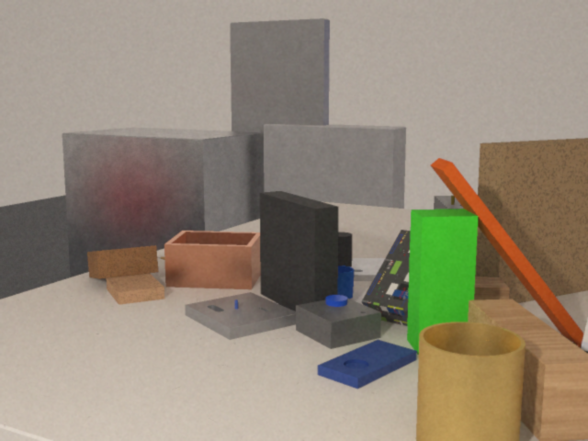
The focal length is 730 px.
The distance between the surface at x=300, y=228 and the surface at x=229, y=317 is 0.14 m.
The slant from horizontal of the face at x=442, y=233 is 90°.
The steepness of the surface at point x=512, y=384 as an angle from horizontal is 90°.
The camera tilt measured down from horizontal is 11°.
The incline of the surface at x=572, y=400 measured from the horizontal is 90°.
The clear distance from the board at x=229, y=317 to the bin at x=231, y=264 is 0.06 m.
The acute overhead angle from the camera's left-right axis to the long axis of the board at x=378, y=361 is 47°.
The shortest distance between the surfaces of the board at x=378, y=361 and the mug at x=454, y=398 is 0.09 m.
